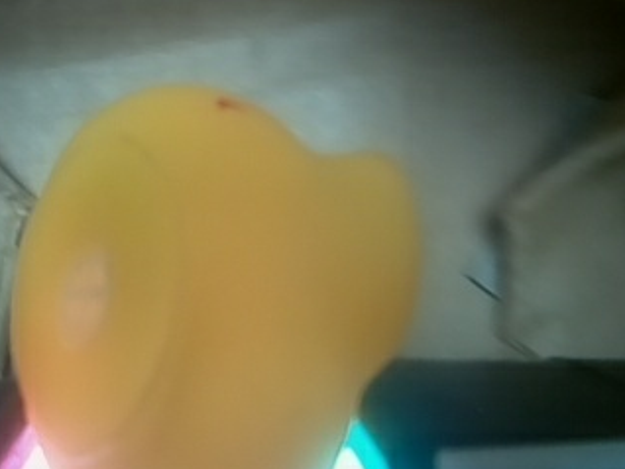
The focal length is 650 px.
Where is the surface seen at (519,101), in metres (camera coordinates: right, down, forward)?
(0.045, -0.029, 0.150)

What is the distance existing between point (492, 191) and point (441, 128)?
0.058ft

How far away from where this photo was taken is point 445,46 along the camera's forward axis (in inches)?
5.82

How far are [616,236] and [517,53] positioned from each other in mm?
45

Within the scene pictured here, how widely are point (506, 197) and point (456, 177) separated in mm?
11

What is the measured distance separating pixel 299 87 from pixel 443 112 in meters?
0.032

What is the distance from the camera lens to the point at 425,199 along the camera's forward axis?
149 mm

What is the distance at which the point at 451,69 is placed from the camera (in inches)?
5.84

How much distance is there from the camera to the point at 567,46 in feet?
0.490

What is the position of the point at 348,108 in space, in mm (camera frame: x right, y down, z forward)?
(8, -28, 147)

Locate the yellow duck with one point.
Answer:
[205, 340]

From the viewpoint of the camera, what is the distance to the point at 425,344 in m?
0.152

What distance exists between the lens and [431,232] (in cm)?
15.0

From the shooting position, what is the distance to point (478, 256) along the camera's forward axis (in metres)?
0.152

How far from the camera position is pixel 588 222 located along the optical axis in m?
0.153
